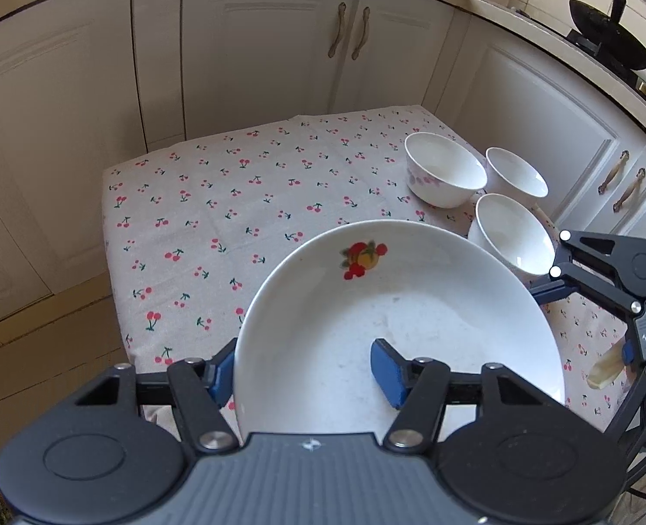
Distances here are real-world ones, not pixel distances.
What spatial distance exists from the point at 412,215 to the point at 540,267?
0.524ft

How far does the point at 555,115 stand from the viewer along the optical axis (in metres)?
0.602

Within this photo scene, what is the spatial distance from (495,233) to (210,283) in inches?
12.31

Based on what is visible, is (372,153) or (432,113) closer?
(372,153)

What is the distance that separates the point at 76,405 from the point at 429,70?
1.074 meters

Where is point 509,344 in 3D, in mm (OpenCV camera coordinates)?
(112, 49, 167)

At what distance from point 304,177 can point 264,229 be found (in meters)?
0.095

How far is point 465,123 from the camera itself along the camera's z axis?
2.795 ft

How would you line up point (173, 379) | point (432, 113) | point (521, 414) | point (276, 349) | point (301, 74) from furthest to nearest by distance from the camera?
1. point (432, 113)
2. point (301, 74)
3. point (276, 349)
4. point (173, 379)
5. point (521, 414)

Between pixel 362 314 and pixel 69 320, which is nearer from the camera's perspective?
pixel 362 314

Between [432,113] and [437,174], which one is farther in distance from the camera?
[432,113]

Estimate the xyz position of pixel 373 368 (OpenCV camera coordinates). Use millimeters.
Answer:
(25, 51, 151)

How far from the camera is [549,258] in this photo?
29.0 centimetres

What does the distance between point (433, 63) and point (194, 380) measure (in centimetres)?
105.3

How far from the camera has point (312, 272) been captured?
0.162 m

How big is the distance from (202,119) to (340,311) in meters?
0.593

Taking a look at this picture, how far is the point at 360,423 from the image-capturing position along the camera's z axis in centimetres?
13.8

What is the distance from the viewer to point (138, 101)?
0.476 meters

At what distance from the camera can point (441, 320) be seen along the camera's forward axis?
0.177m

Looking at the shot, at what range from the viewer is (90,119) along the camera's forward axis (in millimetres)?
431

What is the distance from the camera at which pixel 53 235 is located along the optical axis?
534 millimetres

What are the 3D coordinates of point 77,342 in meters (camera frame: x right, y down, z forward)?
(-0.673, 0.218, 0.680)

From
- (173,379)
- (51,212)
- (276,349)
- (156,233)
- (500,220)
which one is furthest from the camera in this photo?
(51,212)
